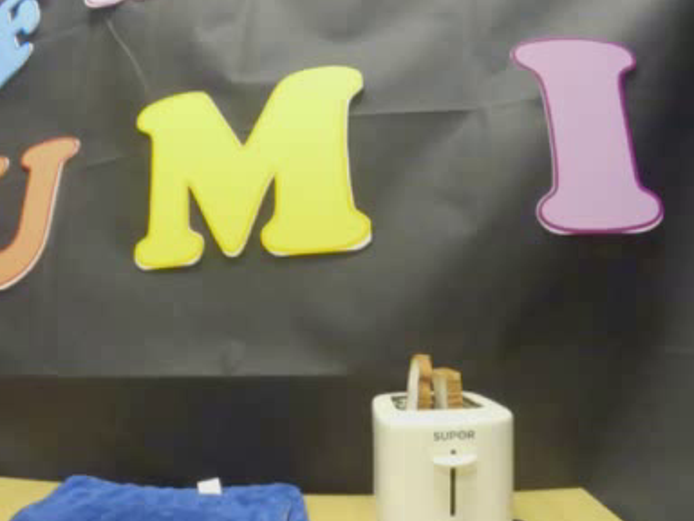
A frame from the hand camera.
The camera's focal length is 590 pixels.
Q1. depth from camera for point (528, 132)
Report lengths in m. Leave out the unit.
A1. 0.697

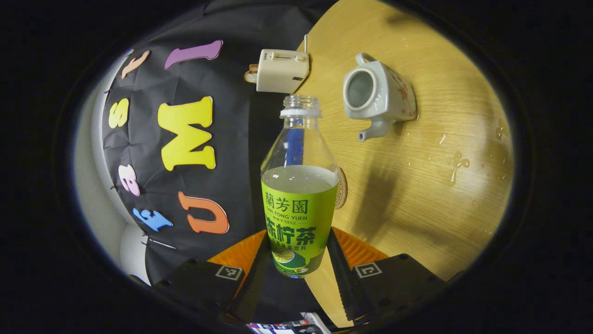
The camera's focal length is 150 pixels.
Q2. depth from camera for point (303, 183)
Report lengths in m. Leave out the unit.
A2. 0.088

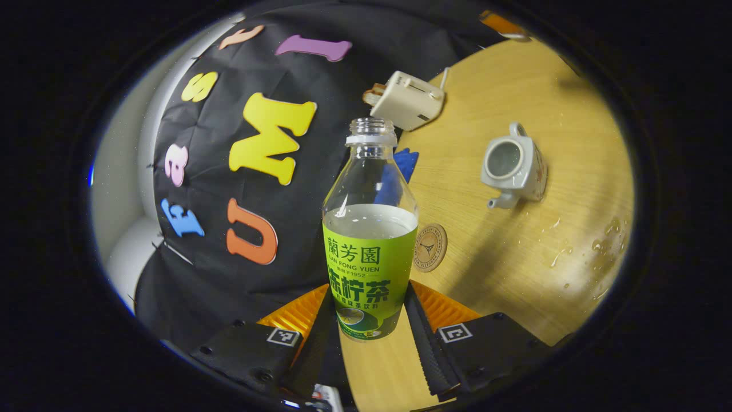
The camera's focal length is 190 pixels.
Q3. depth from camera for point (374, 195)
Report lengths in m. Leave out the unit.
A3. 0.095

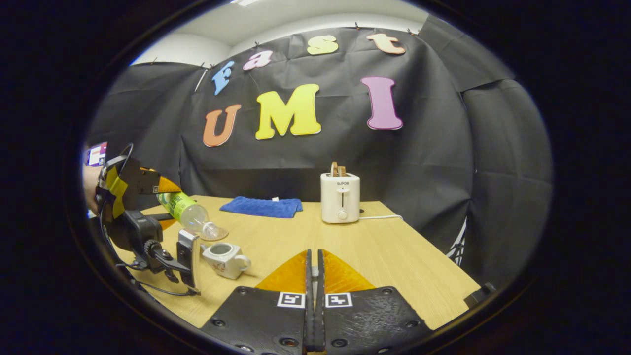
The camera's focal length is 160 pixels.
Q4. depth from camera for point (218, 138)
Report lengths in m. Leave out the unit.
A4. 0.817

